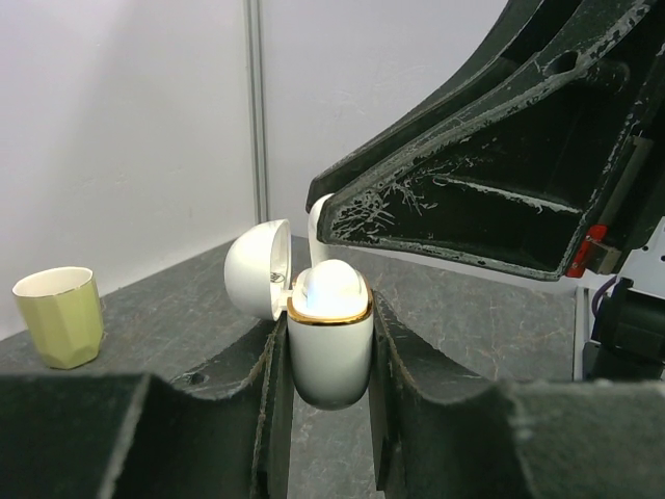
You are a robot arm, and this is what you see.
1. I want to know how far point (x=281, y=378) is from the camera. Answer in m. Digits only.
0.093
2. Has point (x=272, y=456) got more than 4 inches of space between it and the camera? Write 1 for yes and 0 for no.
0
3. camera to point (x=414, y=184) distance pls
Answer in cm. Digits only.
12.1
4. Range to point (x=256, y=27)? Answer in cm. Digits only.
88.6
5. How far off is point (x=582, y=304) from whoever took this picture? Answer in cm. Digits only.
69.3
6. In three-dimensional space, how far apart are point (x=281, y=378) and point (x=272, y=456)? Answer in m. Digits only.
0.016
